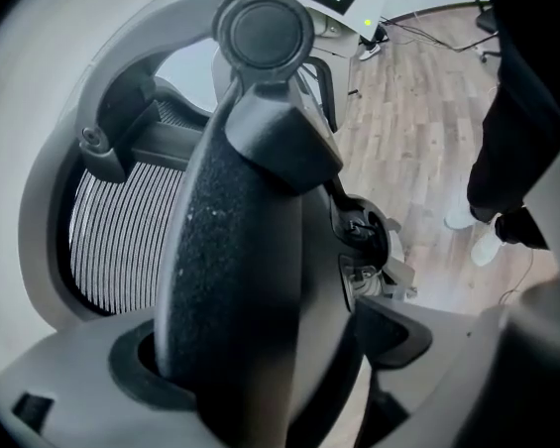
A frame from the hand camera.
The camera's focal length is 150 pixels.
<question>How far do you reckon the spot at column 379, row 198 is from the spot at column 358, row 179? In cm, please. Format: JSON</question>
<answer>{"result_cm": 23.2}</answer>
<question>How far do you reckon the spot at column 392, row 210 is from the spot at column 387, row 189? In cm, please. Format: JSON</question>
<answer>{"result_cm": 14.9}</answer>
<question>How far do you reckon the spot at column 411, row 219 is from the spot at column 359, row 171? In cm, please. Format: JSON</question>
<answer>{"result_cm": 52.5}</answer>
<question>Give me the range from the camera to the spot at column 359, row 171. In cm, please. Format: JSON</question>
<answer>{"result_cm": 103.8}</answer>
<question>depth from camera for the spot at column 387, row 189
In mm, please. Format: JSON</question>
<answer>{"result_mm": 848}</answer>
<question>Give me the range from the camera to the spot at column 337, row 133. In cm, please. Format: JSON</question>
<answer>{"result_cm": 129.9}</answer>
